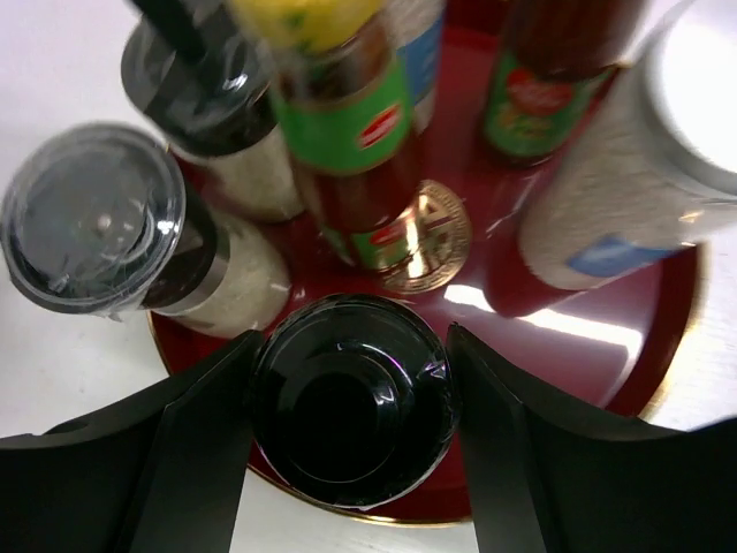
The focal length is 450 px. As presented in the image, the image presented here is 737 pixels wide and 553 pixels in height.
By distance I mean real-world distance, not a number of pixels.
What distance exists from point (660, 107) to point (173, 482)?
0.139 meters

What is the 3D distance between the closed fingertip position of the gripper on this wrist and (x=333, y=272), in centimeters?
12.1

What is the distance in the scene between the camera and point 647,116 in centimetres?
11.8

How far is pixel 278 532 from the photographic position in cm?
24.5

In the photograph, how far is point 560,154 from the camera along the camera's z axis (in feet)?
0.876

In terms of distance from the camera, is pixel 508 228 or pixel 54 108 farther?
pixel 54 108

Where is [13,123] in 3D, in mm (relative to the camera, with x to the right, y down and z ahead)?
(-249, -109, 311)

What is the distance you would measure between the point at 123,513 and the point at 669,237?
0.165 meters

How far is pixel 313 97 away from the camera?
10.9 centimetres

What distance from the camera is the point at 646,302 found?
24.4 centimetres

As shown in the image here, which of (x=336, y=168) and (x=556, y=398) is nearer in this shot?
(x=556, y=398)

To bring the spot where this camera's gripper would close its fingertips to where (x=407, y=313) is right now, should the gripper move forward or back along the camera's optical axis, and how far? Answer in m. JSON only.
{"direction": "back", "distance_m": 0.028}

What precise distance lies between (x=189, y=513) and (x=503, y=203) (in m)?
0.229

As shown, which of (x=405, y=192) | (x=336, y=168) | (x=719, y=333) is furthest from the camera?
(x=719, y=333)

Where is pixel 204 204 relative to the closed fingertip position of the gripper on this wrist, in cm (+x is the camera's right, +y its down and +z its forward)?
(-5.6, -4.7, 1.7)

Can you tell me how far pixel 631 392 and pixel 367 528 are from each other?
0.155 meters

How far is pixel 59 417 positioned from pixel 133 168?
20.6 centimetres

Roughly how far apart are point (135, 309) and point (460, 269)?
172mm

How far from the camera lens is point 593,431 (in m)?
0.064

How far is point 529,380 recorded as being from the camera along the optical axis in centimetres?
9.6

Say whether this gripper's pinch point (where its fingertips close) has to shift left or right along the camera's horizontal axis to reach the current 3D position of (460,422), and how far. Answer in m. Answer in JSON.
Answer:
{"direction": "right", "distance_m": 0.030}

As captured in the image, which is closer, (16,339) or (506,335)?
(506,335)

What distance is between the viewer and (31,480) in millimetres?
49

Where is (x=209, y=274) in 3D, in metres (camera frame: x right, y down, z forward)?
(-0.061, -0.002, 0.171)

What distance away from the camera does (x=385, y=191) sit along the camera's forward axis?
0.156m

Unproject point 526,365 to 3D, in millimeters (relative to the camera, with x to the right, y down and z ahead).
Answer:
(85, 46, 246)

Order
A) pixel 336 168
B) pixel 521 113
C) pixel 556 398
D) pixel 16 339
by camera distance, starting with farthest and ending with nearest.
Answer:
1. pixel 16 339
2. pixel 521 113
3. pixel 336 168
4. pixel 556 398
